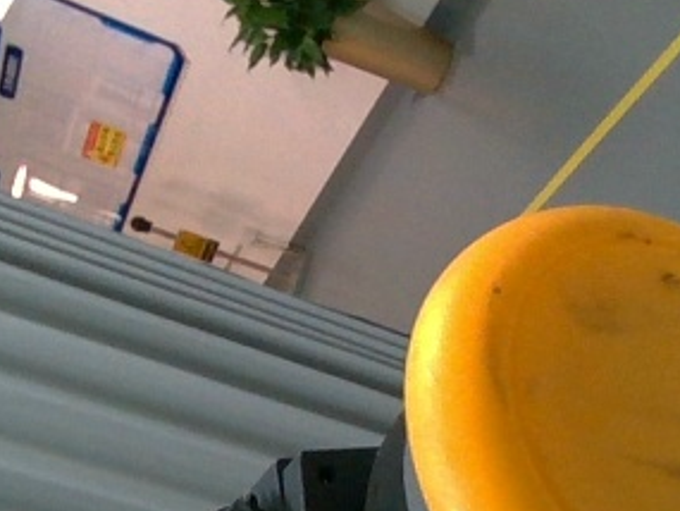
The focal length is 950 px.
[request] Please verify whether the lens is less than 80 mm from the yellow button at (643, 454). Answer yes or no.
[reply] Yes
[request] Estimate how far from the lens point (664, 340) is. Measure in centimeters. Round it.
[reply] 7 cm
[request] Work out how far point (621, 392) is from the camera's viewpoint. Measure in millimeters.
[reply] 63 mm
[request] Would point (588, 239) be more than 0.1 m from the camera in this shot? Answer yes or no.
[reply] No
